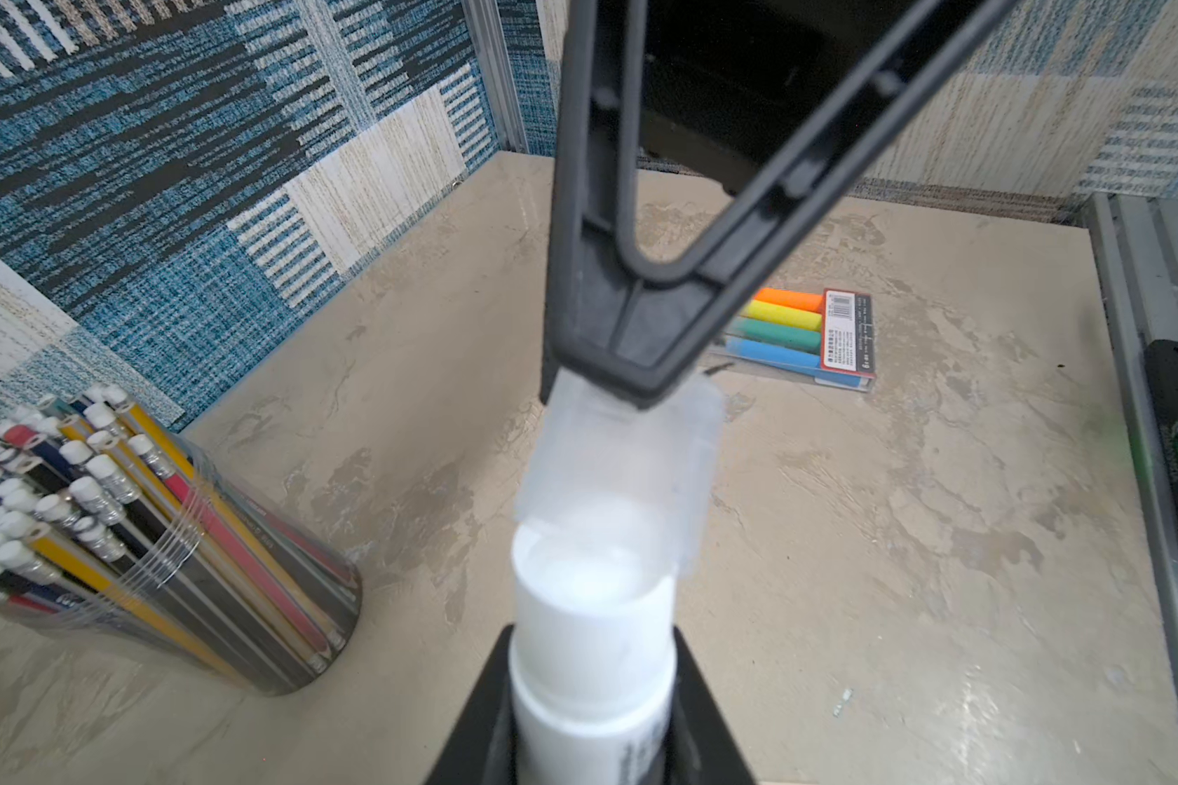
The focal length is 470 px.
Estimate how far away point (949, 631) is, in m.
0.266
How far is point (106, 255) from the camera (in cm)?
39.6
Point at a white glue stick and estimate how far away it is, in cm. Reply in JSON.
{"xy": [612, 704], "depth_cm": 6.1}
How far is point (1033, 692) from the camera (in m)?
0.245
